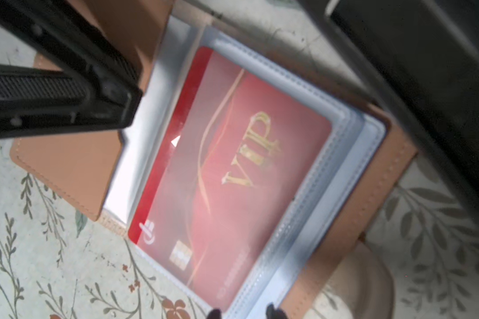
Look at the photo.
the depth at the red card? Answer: Seen from the camera, the red card lies at a depth of 107 mm.
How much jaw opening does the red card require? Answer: The real-world width of the red card is close to 54 mm.
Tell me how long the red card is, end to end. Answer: The real-world length of the red card comes to approximately 84 mm.
